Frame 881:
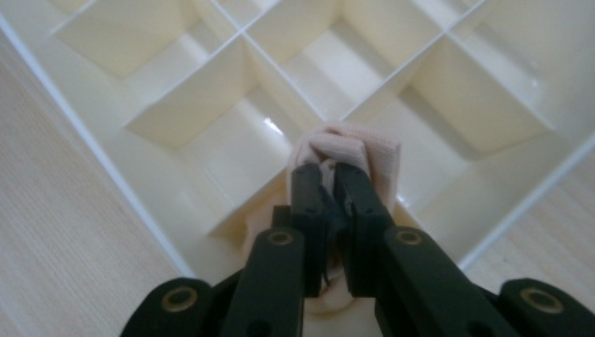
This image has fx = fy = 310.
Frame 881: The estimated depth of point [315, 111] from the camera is 12.8 centimetres.
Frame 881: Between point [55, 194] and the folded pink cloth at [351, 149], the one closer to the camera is the folded pink cloth at [351, 149].
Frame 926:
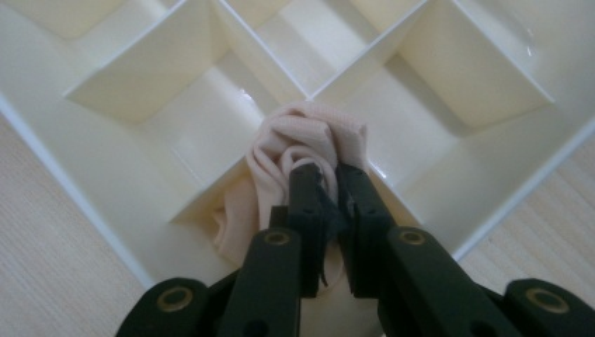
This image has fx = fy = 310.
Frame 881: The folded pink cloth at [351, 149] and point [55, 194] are 17.6 centimetres apart.
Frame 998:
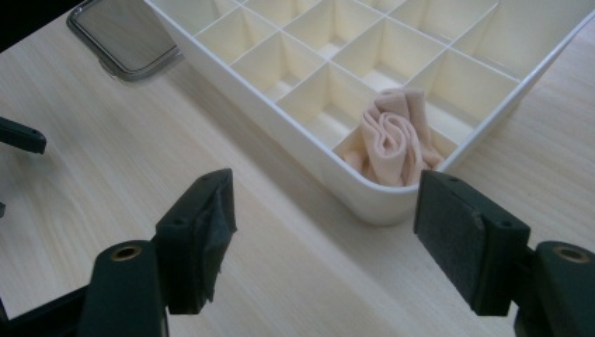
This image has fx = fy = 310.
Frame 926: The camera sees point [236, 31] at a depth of 12.1 centimetres.
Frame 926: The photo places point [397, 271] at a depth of 6.1 centimetres.
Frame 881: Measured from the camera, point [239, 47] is 13.6 centimetres away.
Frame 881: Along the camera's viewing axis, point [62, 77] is 10.9 centimetres out.
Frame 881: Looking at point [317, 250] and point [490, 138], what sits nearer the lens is point [317, 250].
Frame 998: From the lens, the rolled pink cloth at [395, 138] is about 17.9 centimetres away.
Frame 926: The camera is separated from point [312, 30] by 15.8 centimetres.
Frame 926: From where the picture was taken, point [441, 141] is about 15.4 centimetres away.
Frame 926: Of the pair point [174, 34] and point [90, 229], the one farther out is point [90, 229].
